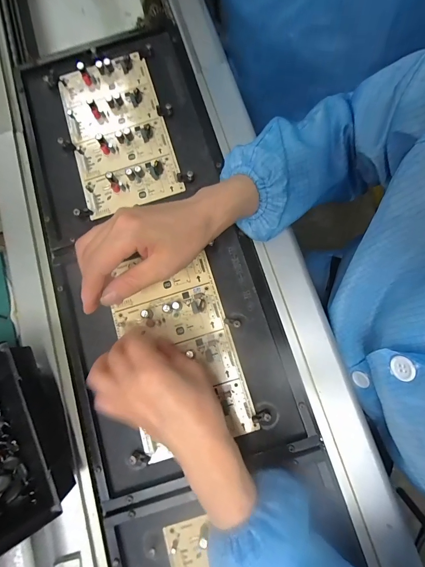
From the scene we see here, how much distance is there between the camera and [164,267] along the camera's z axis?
9.57 inches

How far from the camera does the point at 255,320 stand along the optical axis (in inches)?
12.81

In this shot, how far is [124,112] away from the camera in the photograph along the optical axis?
0.398 m

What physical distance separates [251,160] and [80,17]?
1.842ft

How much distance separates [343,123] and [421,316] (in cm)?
20.4

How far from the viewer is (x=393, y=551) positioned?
0.263m

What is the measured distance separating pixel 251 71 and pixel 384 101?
26.9 centimetres

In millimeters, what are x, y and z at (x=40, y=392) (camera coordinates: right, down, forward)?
(-184, 117, 310)

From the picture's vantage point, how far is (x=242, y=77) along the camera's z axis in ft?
1.612

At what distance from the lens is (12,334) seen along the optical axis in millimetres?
335

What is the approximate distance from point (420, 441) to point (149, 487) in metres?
0.253

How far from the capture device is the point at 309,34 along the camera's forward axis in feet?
1.327

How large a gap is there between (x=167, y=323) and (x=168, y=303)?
0.024 meters

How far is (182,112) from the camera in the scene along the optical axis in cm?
38.6

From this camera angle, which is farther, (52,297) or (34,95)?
(34,95)

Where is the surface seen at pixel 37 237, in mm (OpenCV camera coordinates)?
(-215, -56, 359)

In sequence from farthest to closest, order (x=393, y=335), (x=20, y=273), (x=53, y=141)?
1. (x=53, y=141)
2. (x=20, y=273)
3. (x=393, y=335)

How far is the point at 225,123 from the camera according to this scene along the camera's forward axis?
36.7cm

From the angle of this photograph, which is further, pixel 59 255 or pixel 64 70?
pixel 64 70

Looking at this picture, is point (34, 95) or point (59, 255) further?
point (34, 95)

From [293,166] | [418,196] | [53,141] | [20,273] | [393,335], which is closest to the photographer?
[418,196]

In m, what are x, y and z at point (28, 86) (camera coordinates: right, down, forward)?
(-0.251, -0.269, 0.403)

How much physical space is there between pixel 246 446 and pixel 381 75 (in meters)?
0.395
